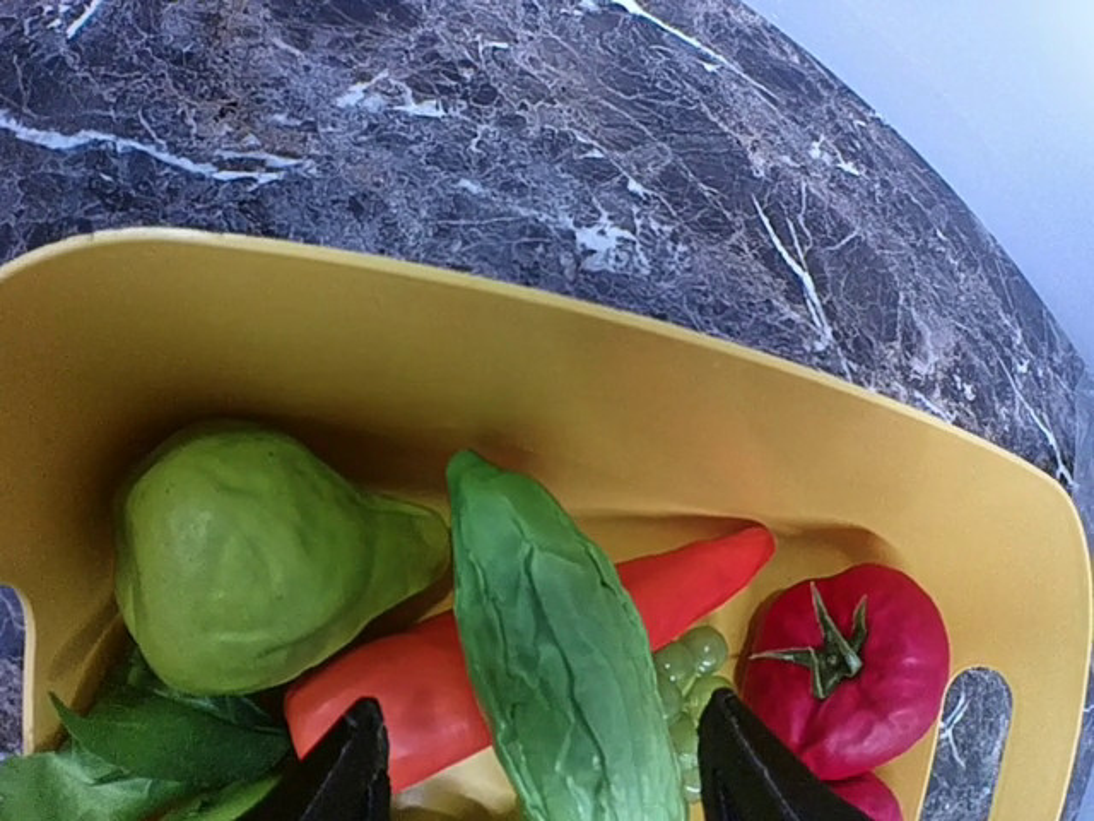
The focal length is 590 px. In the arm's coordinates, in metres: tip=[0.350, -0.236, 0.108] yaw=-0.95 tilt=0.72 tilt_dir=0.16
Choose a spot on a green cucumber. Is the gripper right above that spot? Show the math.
Green cucumber: pixel (556, 650)
Where the gripper would land: (515, 699)
Gap right in the picture ≈ 0.008 m
Gap up in the picture ≈ 0.011 m
Picture right, in the arm's axes = (cos(yaw), sin(yaw)) = (cos(-0.95), sin(-0.95)) = (0.582, -0.813)
Picture up, in the arm's axes = (-sin(yaw), cos(yaw)) = (0.813, 0.582)
Move = gap right * picture right + gap up * picture up = 0.008 * (0.582, -0.813) + 0.011 * (0.813, 0.582) = (0.014, 0.000) m
New position = tip + move = (0.350, -0.236) + (0.014, 0.000) = (0.364, -0.236) m
Distance to move = sqrt(0.014^2 + 0.000^2) = 0.014 m
Lined up (within 0.02 m)? 0.014 < 0.02, so yes
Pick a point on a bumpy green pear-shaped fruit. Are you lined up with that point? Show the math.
Bumpy green pear-shaped fruit: pixel (248, 556)
Where the gripper would land: (515, 699)
Gap right in the picture ≈ -0.052 m
Gap up in the picture ≈ 0.029 m
Picture right, in the arm's axes = (cos(yaw), sin(yaw)) = (cos(-0.95), sin(-0.95)) = (0.582, -0.813)
Picture up, in the arm's axes = (-sin(yaw), cos(yaw)) = (0.813, 0.582)
Move = gap right * picture right + gap up * picture up = -0.052 * (0.582, -0.813) + 0.029 * (0.813, 0.582) = (-0.007, 0.059) m
New position = tip + move = (0.350, -0.236) + (-0.007, 0.059) = (0.343, -0.177) m
Distance to move = sqrt((-0.007)^2 + 0.059^2) = 0.059 m
Lined up (within 0.02 m)? 0.059 >= 0.02, so no
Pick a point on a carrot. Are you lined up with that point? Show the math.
Carrot: pixel (684, 582)
Where the gripper would land: (515, 699)
Gap right in the picture ≈ 0.072 m
Gap up in the picture ≈ 0.018 m
Picture right, in the arm's axes = (cos(yaw), sin(yaw)) = (cos(-0.95), sin(-0.95)) = (0.582, -0.813)
Picture up, in the arm's axes = (-sin(yaw), cos(yaw)) = (0.813, 0.582)
Move = gap right * picture right + gap up * picture up = 0.072 * (0.582, -0.813) + 0.018 * (0.813, 0.582) = (0.057, -0.048) m
New position = tip + move = (0.350, -0.236) + (0.057, -0.048) = (0.407, -0.284) m
Distance to move = sqrt(0.057^2 + (-0.048)^2) = 0.075 m
Lined up (within 0.02 m)? 0.075 >= 0.02, so no
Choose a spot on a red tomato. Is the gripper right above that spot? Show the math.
Red tomato: pixel (846, 659)
Where the gripper would land: (515, 699)
Gap right in the picture ≈ 0.110 m
Gap up in the picture ≈ -0.010 m (measured in the arm's xy plane; from this camera angle, the point appears above the landing spot)
Picture right, in the arm's axes = (cos(yaw), sin(yaw)) = (cos(-0.95), sin(-0.95)) = (0.582, -0.813)
Picture up, in the arm's axes = (-sin(yaw), cos(yaw)) = (0.813, 0.582)
Move = gap right * picture right + gap up * picture up = 0.110 * (0.582, -0.813) + (-0.010) * (0.813, 0.582) = (0.056, -0.095) m
New position = tip + move = (0.350, -0.236) + (0.056, -0.095) = (0.406, -0.331) m
Distance to move = sqrt(0.056^2 + (-0.095)^2) = 0.110 m
Lined up (within 0.02 m)? 0.110 >= 0.02, so no
